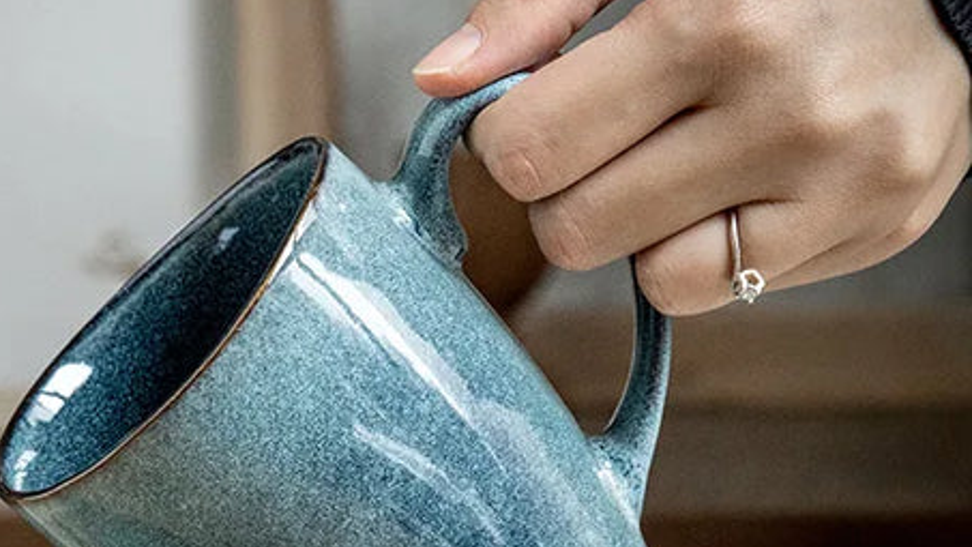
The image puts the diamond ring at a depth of 690 millimeters.
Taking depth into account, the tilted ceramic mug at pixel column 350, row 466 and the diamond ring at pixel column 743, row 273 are 130 millimeters apart.
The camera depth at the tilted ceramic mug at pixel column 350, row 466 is 601 millimeters.
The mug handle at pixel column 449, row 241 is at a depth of 636 millimeters.
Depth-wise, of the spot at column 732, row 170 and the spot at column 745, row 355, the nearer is the spot at column 732, row 170.
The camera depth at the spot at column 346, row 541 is 603 millimeters.
